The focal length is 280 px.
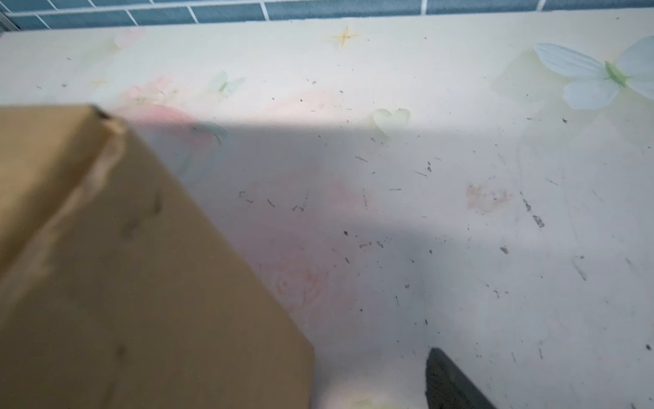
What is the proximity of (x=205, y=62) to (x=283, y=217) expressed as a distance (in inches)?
9.75

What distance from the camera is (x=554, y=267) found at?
0.184 m

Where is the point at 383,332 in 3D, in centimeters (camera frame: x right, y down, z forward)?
(3.6, 7.7, 18.1)

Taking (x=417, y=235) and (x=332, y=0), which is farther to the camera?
(x=332, y=0)

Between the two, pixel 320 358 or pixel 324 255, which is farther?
pixel 324 255

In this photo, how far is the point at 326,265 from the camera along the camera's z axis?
208 mm

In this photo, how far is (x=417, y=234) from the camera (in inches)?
8.18

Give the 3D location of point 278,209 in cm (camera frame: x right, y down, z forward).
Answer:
(-4.0, 0.5, 23.7)

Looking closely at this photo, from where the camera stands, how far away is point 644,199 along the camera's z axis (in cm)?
19.5

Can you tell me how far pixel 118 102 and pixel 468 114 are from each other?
0.400 meters

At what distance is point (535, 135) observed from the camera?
23.0 centimetres

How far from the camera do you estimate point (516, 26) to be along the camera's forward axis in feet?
0.956

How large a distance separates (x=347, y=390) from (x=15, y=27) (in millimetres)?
855

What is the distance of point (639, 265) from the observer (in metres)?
0.177

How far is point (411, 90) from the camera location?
0.902 ft

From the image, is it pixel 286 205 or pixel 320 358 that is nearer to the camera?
pixel 320 358

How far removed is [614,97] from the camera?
236 millimetres

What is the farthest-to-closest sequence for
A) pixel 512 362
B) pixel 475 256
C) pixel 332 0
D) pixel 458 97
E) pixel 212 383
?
pixel 332 0
pixel 458 97
pixel 475 256
pixel 512 362
pixel 212 383

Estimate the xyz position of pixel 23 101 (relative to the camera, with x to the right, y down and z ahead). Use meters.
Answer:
(-0.426, -0.136, 0.390)

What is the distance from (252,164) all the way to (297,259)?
0.102m

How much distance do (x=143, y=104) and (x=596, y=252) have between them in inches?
17.55

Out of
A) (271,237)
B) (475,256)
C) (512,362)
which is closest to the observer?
(512,362)

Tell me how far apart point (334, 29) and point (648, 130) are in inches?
11.85
